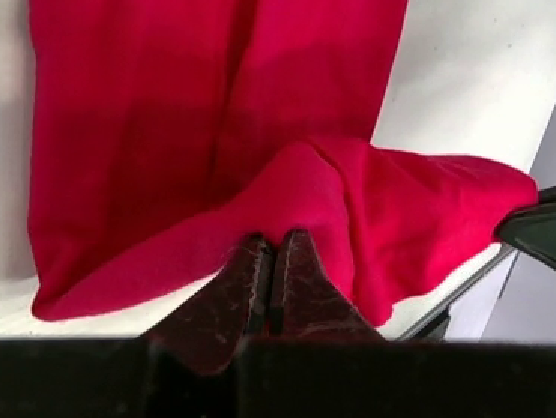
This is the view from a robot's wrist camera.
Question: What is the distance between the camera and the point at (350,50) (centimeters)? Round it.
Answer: 29 cm

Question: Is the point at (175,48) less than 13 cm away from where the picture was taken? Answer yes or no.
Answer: no

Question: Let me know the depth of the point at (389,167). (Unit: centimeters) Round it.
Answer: 23 cm

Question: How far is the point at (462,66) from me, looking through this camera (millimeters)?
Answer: 421 mm

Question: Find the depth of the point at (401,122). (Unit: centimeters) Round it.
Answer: 39 cm

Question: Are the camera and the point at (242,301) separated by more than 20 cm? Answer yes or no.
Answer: no

